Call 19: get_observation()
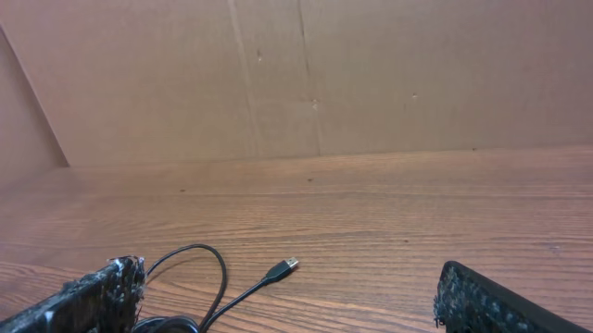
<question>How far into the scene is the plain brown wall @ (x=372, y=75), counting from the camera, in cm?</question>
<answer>56.3 centimetres.</answer>
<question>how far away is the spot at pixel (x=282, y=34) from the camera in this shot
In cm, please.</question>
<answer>58.1 centimetres.</answer>
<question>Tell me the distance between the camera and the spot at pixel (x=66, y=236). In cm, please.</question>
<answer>53.9 centimetres.</answer>
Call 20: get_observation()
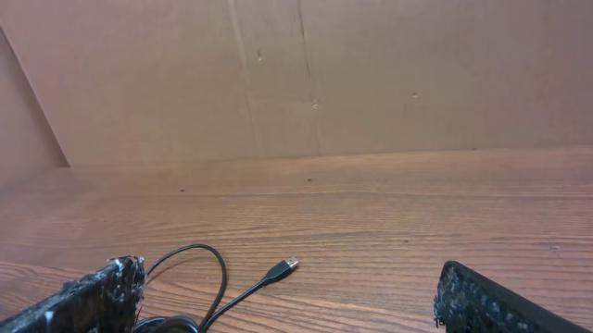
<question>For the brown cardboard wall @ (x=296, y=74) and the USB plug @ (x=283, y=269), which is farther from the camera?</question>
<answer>The brown cardboard wall.</answer>
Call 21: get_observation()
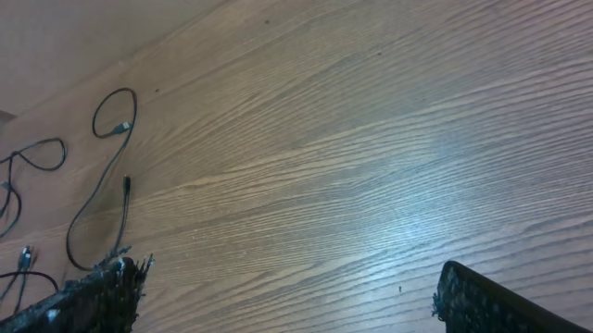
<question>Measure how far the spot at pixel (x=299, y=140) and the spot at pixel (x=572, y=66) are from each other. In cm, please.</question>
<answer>32.6 centimetres.</answer>
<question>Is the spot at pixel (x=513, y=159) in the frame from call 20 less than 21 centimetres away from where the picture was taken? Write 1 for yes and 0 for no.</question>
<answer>0</answer>
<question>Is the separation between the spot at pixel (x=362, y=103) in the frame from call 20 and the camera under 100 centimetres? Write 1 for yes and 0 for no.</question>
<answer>1</answer>
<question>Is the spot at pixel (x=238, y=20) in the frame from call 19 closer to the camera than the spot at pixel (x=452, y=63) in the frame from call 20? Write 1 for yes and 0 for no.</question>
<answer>0</answer>
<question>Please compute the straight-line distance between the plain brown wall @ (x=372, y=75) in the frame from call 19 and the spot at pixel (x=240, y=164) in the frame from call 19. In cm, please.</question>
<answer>34.7 centimetres.</answer>
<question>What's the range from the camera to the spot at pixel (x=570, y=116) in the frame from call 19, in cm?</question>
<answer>49.6 centimetres.</answer>
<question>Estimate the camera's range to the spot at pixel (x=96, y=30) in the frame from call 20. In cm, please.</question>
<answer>69.9 centimetres.</answer>
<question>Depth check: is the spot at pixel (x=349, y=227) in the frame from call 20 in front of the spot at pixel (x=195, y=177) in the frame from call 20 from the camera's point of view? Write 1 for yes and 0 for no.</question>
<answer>1</answer>
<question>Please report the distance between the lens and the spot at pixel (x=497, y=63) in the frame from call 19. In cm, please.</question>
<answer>49.5 centimetres.</answer>
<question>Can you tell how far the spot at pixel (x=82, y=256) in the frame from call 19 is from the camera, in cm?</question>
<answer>47.0 centimetres.</answer>
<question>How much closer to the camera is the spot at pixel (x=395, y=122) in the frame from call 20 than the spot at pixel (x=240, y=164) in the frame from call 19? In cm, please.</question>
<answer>11.5 centimetres.</answer>
